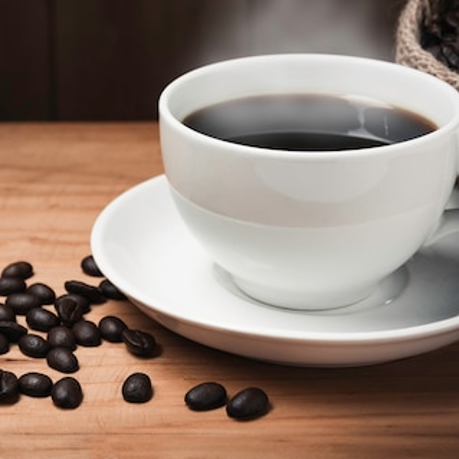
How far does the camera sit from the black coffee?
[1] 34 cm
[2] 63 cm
2
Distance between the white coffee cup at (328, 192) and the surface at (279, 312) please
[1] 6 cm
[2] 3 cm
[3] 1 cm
1
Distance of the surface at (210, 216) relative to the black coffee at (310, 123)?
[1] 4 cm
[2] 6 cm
2
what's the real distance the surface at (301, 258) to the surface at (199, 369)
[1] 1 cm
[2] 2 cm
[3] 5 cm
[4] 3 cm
3
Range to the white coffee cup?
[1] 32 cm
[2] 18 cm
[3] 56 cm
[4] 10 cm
3
